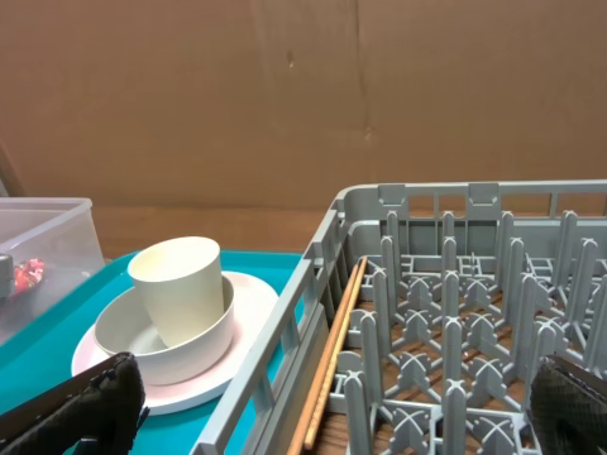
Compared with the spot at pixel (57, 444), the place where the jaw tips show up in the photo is higher.
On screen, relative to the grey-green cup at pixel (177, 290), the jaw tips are lower.
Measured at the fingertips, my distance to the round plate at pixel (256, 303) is 319 mm.
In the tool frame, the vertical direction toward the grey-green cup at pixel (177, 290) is down.
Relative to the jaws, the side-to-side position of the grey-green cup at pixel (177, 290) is 128 mm left.
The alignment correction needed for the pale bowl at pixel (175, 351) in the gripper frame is 124 mm left and 148 mm down.
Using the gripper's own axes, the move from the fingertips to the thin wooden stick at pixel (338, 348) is 1 mm right, 160 mm down and 193 mm forward.
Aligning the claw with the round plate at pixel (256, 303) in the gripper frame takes 79 mm left and 165 mm down.
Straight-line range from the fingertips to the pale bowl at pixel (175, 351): 260 mm.
